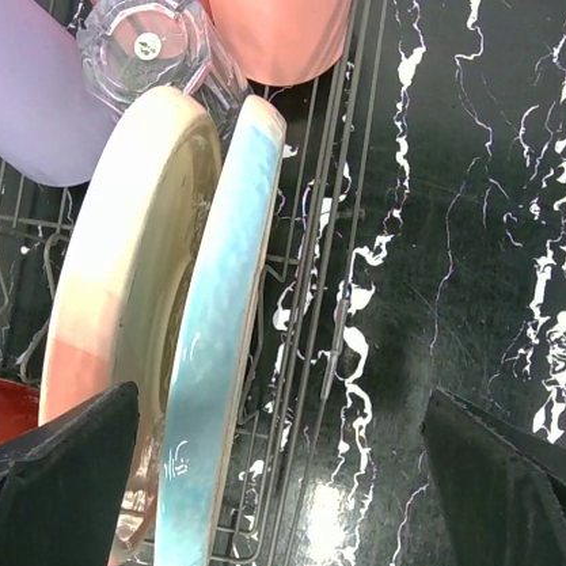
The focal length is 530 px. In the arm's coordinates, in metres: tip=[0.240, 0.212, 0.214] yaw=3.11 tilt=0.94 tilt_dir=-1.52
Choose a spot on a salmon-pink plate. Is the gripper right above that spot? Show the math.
Salmon-pink plate: pixel (136, 236)
Going straight down, the gripper lands at: (314, 380)
Offset right in the picture: about -0.038 m
Offset up in the picture: about 0.046 m
Picture right, in the arm's axes = (cos(yaw), sin(yaw)) = (cos(3.11), sin(3.11)) = (-1.000, 0.032)
Picture up, in the arm's axes = (-sin(yaw), cos(yaw)) = (-0.032, -1.000)
Move = offset right * picture right + offset up * picture up = -0.038 * (-1.000, 0.032) + 0.046 * (-0.032, -1.000) = (0.037, -0.047) m
Target = tip + move = (0.240, 0.212) + (0.037, -0.047) = (0.277, 0.165) m
Distance to move = sqrt(0.037^2 + (-0.047)^2) = 0.060 m
Lined up (within 0.02 m)? 0.060 >= 0.02, so no
